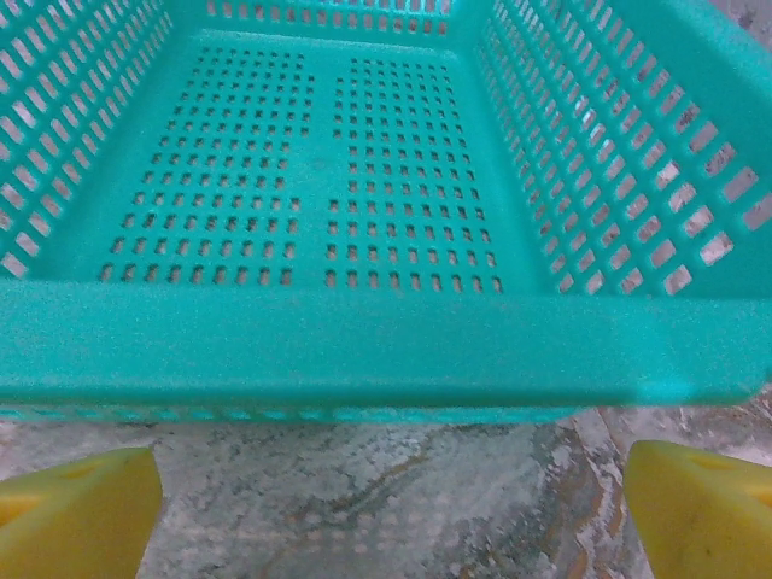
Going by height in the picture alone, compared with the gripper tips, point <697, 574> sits lower.
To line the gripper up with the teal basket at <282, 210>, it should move 1.9 in to the left and 0.5 in up.
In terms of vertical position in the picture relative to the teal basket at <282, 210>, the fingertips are further down.
